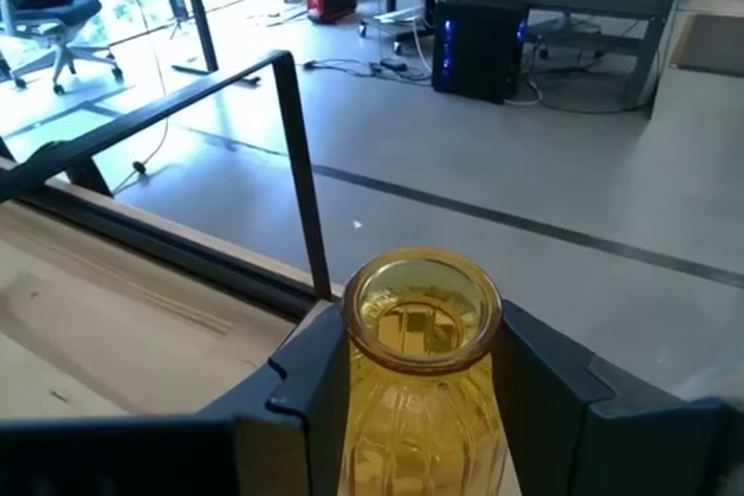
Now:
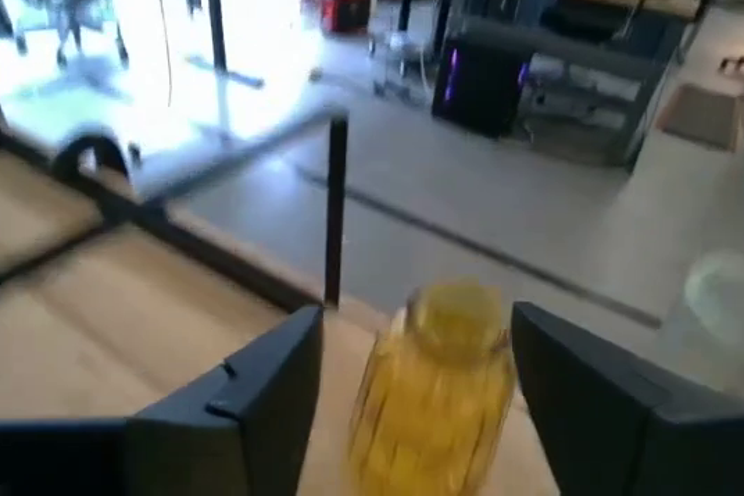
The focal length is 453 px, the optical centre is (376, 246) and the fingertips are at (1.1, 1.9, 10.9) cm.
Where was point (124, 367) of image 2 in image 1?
[104, 399]
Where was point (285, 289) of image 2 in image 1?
[283, 288]
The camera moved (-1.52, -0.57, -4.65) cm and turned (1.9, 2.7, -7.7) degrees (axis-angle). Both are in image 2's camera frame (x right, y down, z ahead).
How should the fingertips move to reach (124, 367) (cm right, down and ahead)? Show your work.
Match in image 1: (104, 399)
Lens distortion: small
With the camera's turn undone = (104, 399) rotated by (-1.9, -2.7, 7.7) degrees = (51, 380)
Parallax in x = 51 − 124 = -73 px
Pixels from centre = 51 − 376 = -325 px
Depth = (focal length × move right − pixels from centre × move ahead) / parallax = (453 × (-1.52) − (-325) × (-4.65)) / (-73) = (-688.56 − 1511.25) / (-73) = -2199.81 / (-73) = 30.1 cm
Right of the camera ≈ -17.0 cm
Down from the camera ≈ 8.1 cm
Offset = (right, down, depth) − fingertips = (-17.0, 8.1, 30.1) − (1.1, 1.9, 10.9) = (-18.1, 6.2, 19.2) cm
Would closing now pinch that exact spot? no
